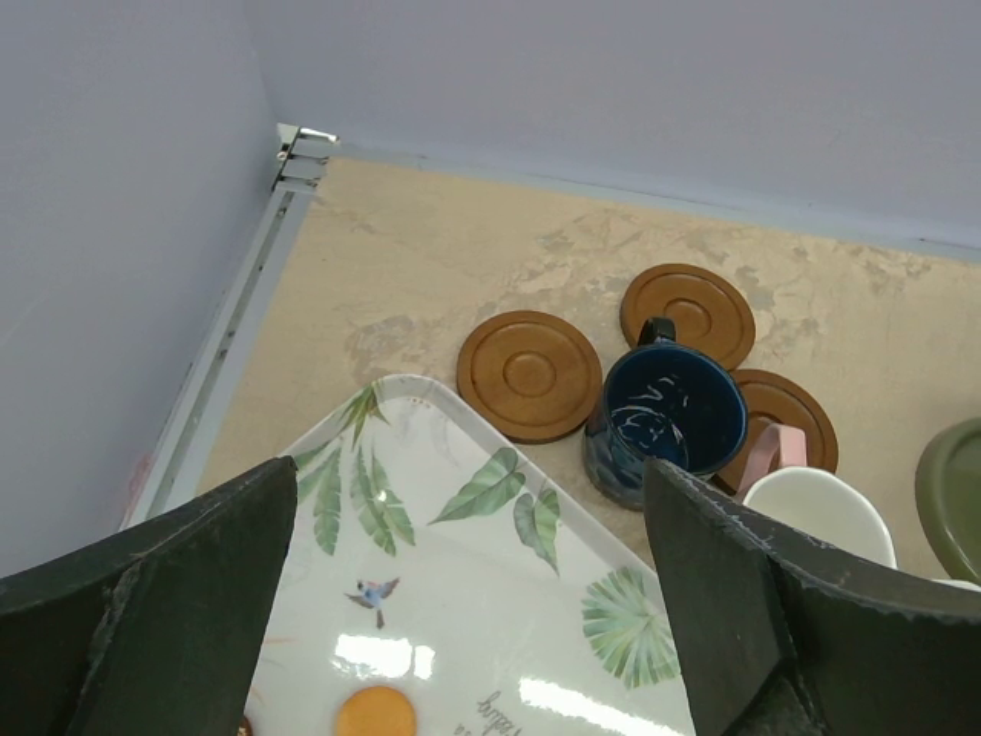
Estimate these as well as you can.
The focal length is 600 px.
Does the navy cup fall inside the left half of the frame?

no

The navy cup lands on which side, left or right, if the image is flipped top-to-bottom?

right

